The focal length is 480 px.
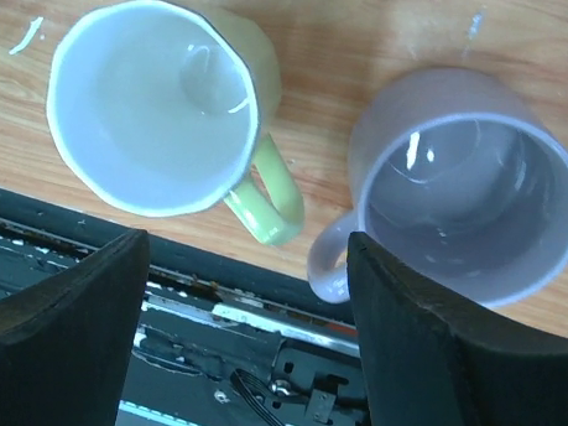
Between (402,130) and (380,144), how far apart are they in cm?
1.3

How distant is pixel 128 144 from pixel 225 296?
17.2 cm

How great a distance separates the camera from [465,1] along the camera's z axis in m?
0.24

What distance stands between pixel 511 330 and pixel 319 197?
0.737 feet

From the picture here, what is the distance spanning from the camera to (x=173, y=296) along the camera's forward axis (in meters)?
0.35

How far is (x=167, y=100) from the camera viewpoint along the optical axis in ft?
0.83

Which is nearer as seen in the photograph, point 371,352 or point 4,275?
point 371,352

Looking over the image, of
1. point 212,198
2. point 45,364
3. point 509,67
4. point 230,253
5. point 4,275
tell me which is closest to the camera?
point 45,364

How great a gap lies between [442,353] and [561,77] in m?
0.24

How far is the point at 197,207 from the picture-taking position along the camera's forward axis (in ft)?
0.61

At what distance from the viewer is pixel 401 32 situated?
0.837 ft

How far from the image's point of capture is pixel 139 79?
0.23 metres

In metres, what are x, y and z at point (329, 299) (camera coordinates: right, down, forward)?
(0.022, 0.042, 0.241)

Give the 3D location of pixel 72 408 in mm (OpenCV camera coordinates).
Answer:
(-41, 37, 93)

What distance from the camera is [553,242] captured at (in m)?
0.21

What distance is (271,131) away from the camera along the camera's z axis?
0.29 m

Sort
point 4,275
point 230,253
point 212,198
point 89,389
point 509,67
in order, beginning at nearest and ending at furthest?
point 89,389, point 212,198, point 509,67, point 230,253, point 4,275

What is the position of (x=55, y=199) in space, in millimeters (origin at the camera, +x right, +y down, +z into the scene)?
(-160, -9, 329)

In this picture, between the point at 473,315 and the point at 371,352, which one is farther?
the point at 371,352

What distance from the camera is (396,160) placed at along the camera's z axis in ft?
0.91

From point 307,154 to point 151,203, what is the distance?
125 millimetres

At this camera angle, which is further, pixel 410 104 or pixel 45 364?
pixel 410 104

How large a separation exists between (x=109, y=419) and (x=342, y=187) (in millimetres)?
207
